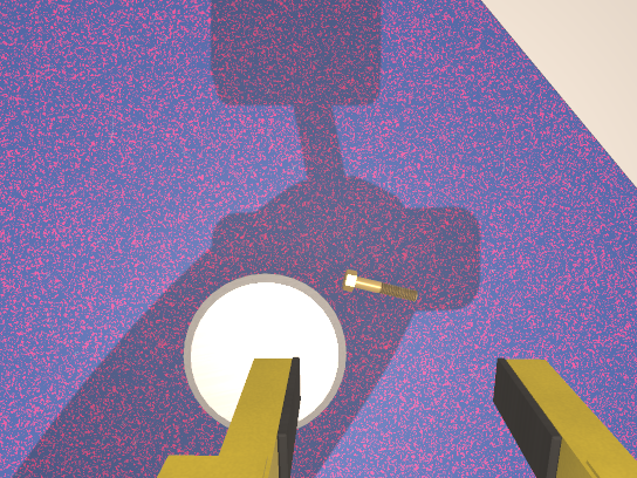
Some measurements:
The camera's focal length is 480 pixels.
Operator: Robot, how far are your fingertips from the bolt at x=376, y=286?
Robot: 0.166 m
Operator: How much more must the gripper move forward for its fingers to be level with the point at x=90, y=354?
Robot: 0.142 m
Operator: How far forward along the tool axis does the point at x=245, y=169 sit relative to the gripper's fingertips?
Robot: 0.189 m
